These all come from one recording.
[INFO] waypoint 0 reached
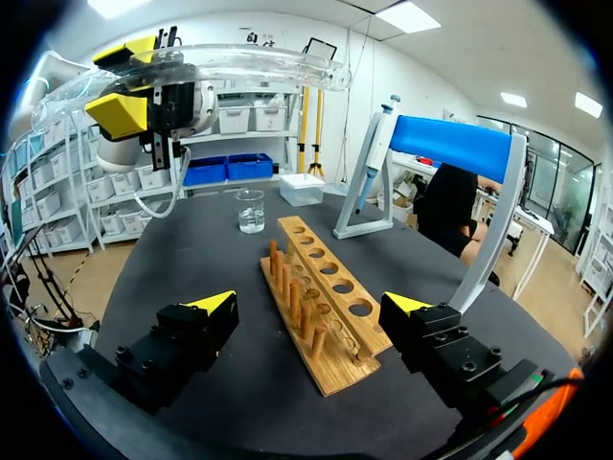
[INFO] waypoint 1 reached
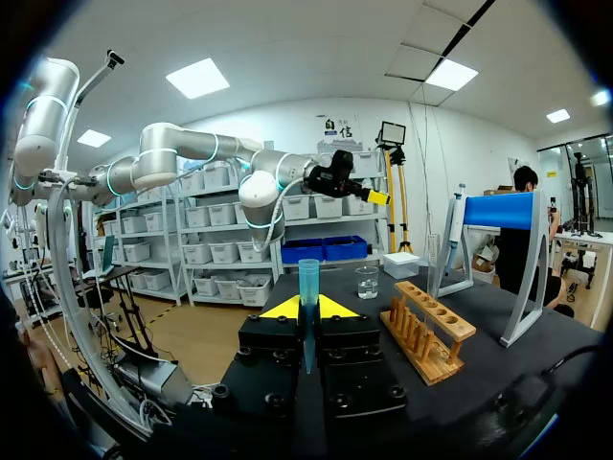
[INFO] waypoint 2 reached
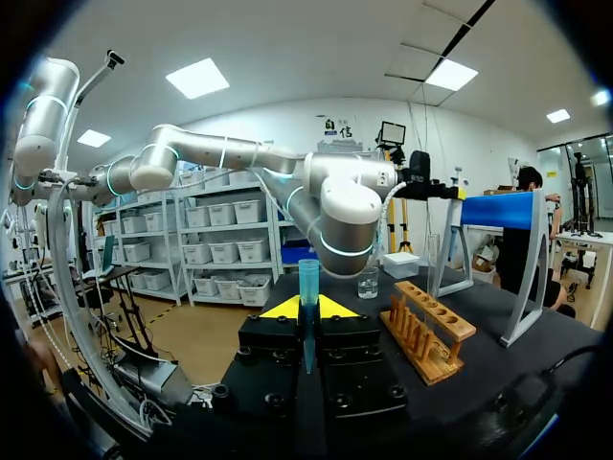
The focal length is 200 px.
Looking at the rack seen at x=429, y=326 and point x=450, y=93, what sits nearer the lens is the rack seen at x=429, y=326.
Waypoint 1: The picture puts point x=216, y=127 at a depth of 98.7 inches.
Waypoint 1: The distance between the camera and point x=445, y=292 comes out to 17.7 inches.
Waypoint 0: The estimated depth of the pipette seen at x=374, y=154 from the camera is 12.4 inches.
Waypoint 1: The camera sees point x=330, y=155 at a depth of 77.8 inches.
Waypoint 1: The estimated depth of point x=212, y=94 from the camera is 78.1 inches.
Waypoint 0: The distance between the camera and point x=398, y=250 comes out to 15.6 inches.
